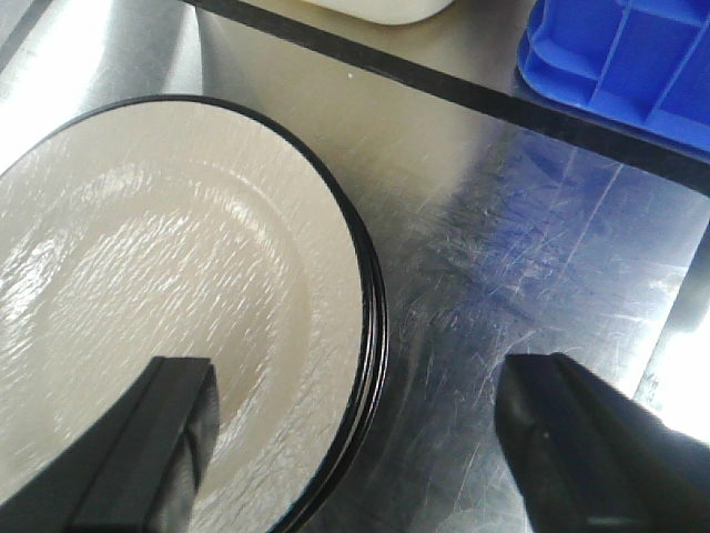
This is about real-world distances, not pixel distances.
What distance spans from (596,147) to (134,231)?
25.4cm

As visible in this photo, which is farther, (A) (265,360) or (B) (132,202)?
(B) (132,202)

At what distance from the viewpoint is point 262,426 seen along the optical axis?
0.240 meters

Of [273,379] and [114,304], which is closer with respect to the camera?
[273,379]

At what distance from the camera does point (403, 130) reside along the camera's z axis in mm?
327

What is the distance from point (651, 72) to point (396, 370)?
0.191 metres

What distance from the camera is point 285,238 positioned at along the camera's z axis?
258 millimetres

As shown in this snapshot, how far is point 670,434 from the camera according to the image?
0.083 m

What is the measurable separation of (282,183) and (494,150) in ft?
0.426

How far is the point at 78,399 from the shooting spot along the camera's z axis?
0.879 ft

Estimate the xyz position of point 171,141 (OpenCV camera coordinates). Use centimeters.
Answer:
(-9.4, -5.6, 28.4)

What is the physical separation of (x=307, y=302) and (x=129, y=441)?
0.537 feet

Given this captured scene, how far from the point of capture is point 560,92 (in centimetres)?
30.8

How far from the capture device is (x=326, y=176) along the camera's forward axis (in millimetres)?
246

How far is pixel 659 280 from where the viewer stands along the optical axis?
27.9 cm

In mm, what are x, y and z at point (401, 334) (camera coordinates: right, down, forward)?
(24, 44, 288)

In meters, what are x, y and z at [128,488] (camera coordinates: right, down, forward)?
(-0.030, 0.032, 0.074)

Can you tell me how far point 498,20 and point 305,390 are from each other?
9.98 inches

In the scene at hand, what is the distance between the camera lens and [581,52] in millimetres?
282

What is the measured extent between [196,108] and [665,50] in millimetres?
219
